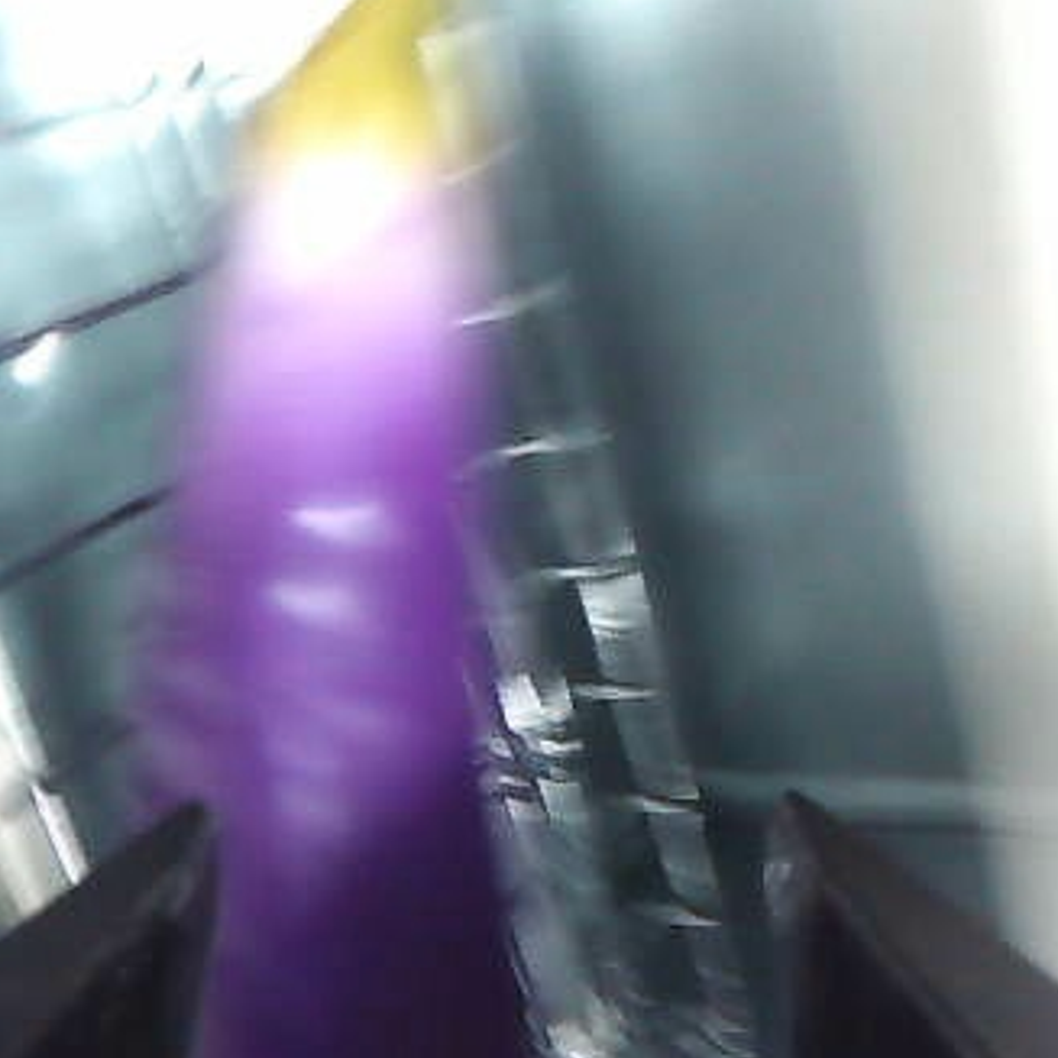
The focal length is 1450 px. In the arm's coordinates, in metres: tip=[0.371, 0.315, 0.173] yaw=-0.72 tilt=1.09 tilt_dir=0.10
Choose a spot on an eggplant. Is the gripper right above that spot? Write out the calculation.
Eggplant: pixel (338, 797)
Spot straight below the gripper: (237, 864)
Error right in the picture ≈ 0.006 m
Error up in the picture ≈ 0.007 m
Picture right, in the arm's axes = (cos(yaw), sin(yaw)) = (cos(-0.72), sin(-0.72)) = (0.752, -0.659)
Picture up, in the arm's axes = (-sin(yaw), cos(yaw)) = (0.659, 0.752)
Move = error right × picture right + error up × picture up = 0.006 × (0.752, -0.659) + 0.007 × (0.659, 0.752) = (0.009, 0.001) m
Goal = tip + move = (0.371, 0.315) + (0.009, 0.001) = (0.380, 0.316) m
Length of the move = √(0.009² + 0.001²) = 0.009 m
Lined up (within 0.02 m)? 0.009 < 0.02, so yes
